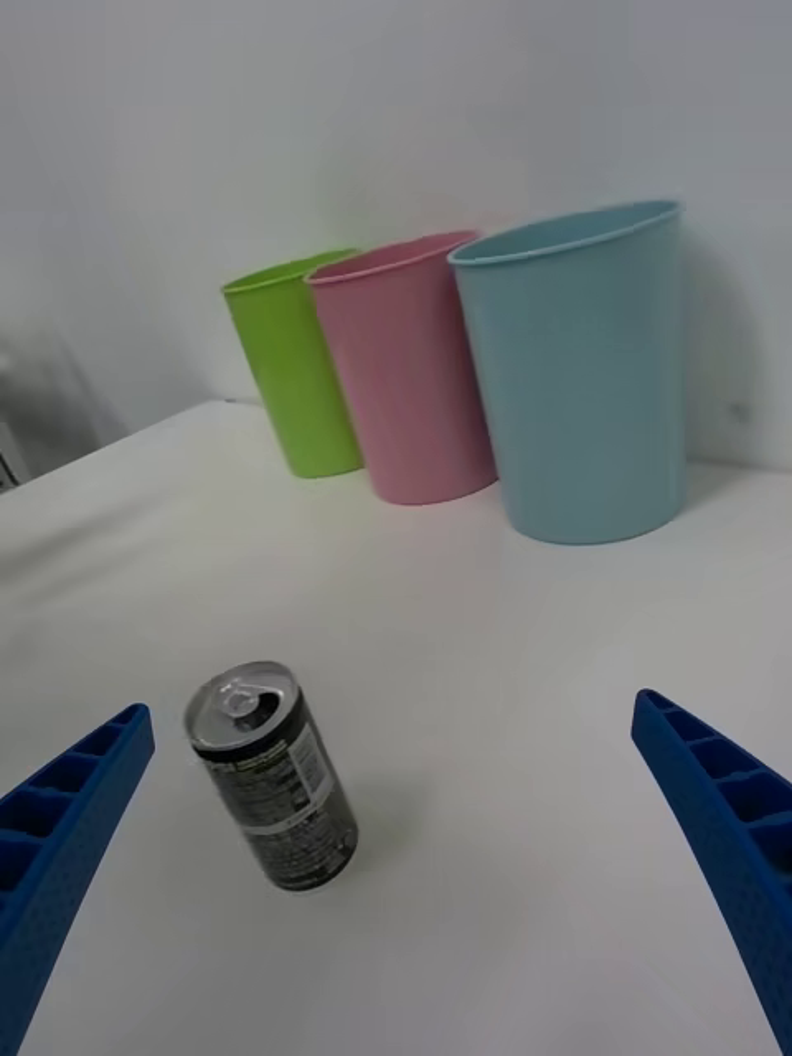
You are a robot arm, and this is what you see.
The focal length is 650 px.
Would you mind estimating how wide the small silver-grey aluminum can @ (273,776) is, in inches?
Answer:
Approximately 1.9in.
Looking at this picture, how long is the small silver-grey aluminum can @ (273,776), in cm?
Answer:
About 11.3cm, I think.
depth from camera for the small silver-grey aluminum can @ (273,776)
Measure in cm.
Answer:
About 27.4cm from the camera.
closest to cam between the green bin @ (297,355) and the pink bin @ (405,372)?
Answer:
Pretty sure it's the pink bin.
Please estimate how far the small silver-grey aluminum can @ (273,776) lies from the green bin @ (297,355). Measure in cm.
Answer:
Close to 50.7cm.
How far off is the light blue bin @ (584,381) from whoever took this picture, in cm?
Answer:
The camera is 44.3cm from the light blue bin @ (584,381).
